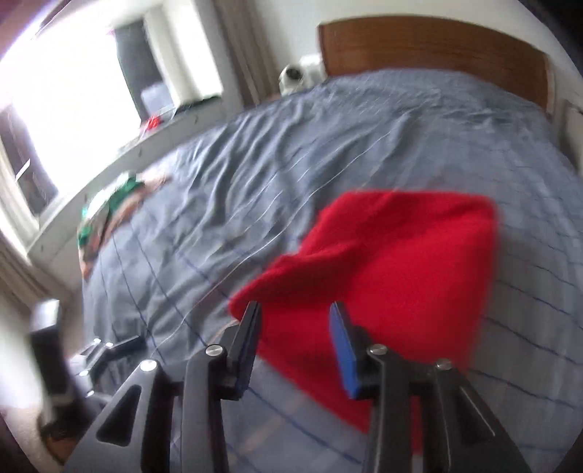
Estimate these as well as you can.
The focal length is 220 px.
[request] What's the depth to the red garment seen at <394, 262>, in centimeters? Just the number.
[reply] 15.9
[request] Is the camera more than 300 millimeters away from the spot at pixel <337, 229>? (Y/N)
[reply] N
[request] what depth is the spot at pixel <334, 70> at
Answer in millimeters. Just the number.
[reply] 1334
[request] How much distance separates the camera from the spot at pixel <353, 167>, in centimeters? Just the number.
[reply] 32.8
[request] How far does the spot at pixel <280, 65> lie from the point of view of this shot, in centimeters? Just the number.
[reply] 167.8
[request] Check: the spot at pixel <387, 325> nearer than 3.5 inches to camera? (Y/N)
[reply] N
